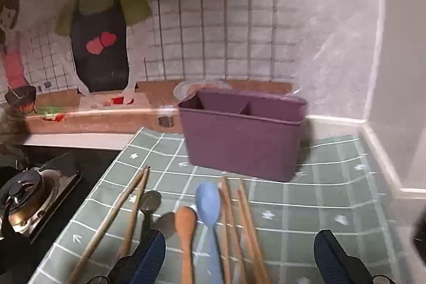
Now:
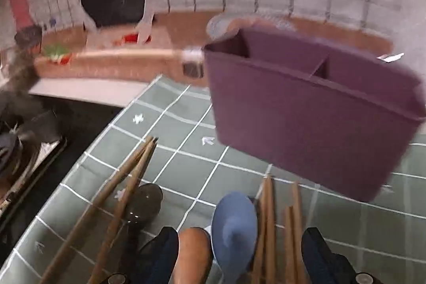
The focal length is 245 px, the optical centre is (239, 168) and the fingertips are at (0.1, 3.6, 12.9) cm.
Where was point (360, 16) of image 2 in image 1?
[269, 72]
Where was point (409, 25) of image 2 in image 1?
[302, 69]
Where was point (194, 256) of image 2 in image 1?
[186, 221]
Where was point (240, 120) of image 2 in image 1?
[202, 146]
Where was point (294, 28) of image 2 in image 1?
[229, 86]
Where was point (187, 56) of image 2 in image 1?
[161, 112]
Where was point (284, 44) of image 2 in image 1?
[223, 98]
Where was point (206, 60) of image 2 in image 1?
[178, 112]
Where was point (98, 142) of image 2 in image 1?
[109, 172]
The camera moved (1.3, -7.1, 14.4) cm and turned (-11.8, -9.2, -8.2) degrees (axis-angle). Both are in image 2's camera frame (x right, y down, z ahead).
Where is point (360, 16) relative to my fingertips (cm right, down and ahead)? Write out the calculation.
In image 1: (269, 72)
Lens distortion: too large to triangulate
Depth ≈ 19.9 cm
Right of the camera ≈ 12.7 cm
Down from the camera ≈ -16.0 cm
Offset = (right, down, depth) - fingertips = (12.7, -16.0, 19.9) - (0.1, 3.6, 12.9) = (12.6, -19.6, 7.0) cm
Between the fingers? no
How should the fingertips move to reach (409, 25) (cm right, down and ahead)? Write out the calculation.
In image 1: (302, 69)
Lens distortion: too large to triangulate
Depth ≈ 17.9 cm
Right of the camera ≈ 18.0 cm
Down from the camera ≈ -15.1 cm
Offset = (right, down, depth) - fingertips = (18.0, -15.1, 17.9) - (0.1, 3.6, 12.9) = (17.9, -18.7, 5.0) cm
Between the fingers? no
